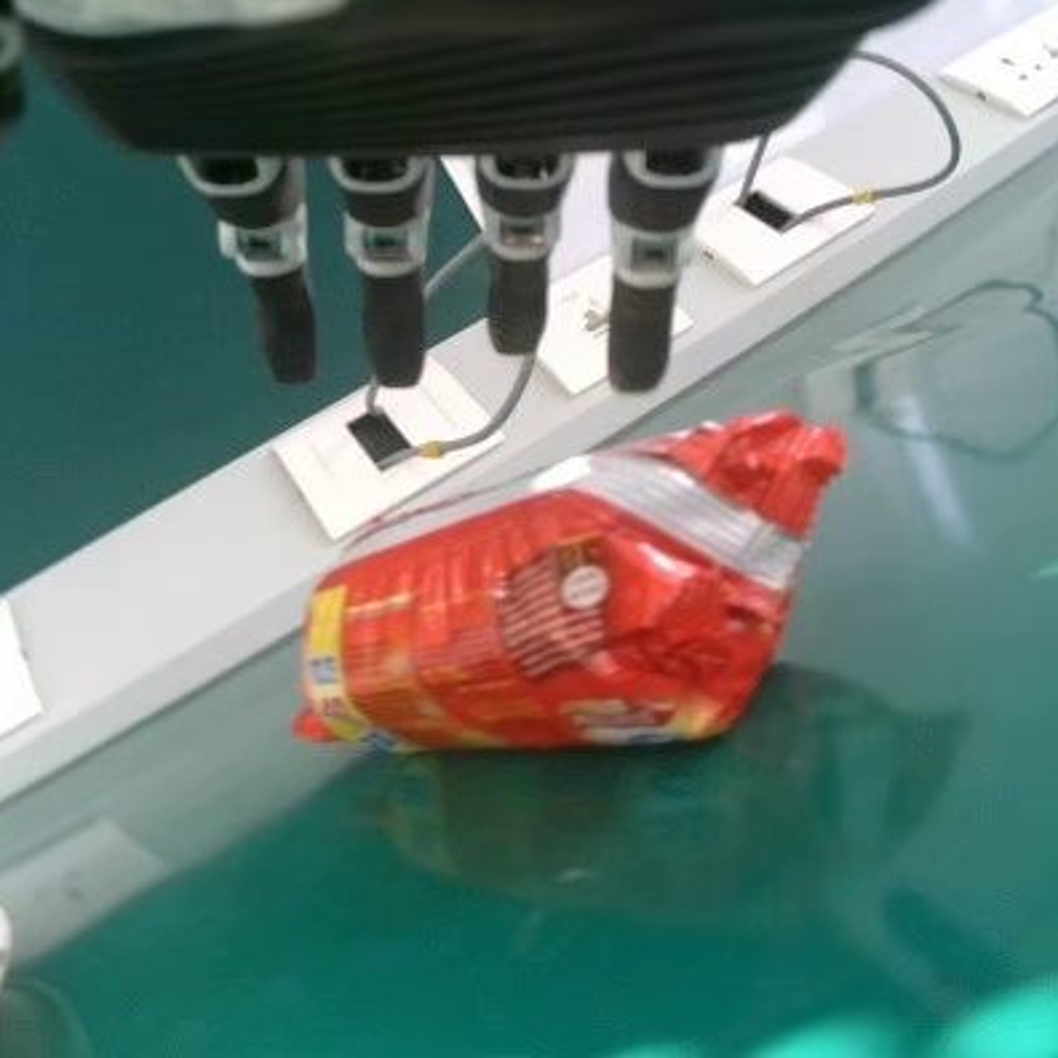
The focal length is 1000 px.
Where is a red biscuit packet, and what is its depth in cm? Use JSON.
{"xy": [599, 602], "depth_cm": 16.1}
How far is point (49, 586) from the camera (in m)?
0.545
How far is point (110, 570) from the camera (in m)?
0.543
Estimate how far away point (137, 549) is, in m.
0.549
